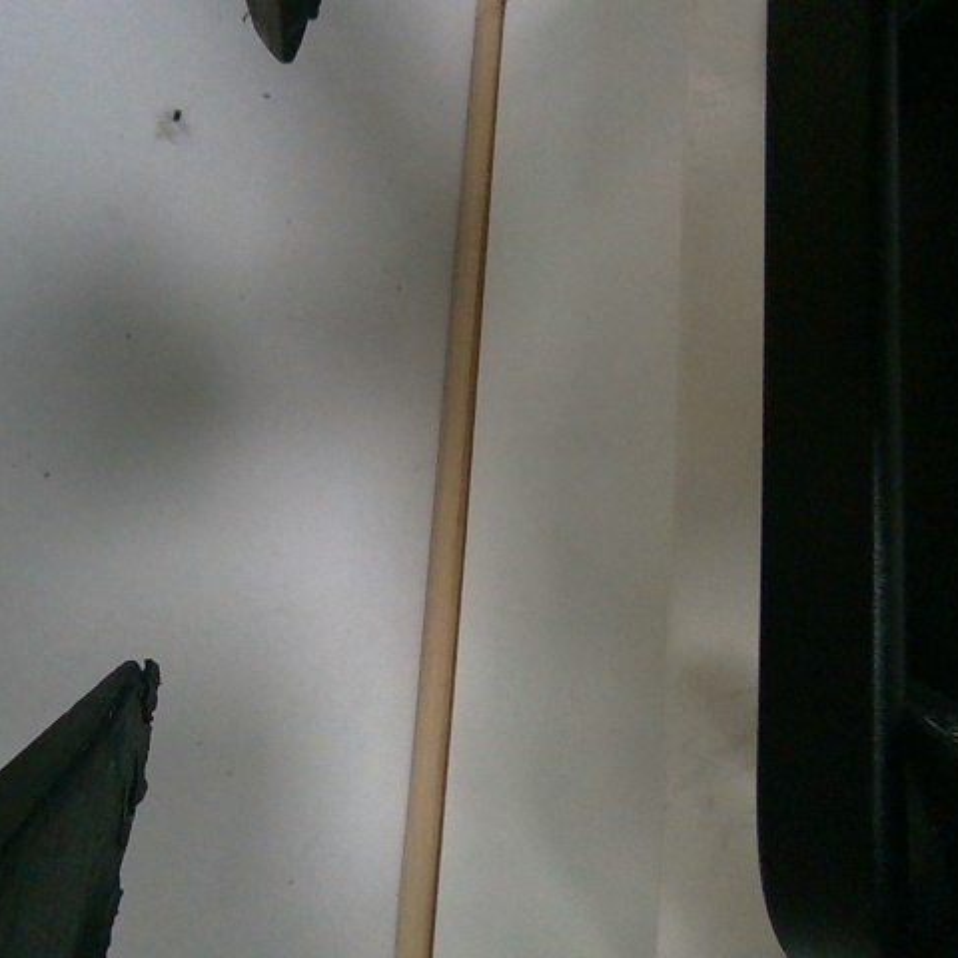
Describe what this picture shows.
A long tan rod lies on a pale, lightly speckled surface, with a black object along the right side and dark, pointed gripper tips at the left and top.
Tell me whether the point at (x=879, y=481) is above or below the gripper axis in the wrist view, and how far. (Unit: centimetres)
up: 3.0
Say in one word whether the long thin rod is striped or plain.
Plain
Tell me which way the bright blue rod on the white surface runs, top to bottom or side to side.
Top to bottom, but it's tan, not blue.
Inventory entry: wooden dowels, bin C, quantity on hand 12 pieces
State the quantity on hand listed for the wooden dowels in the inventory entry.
The entry lists 12 pieces on hand.
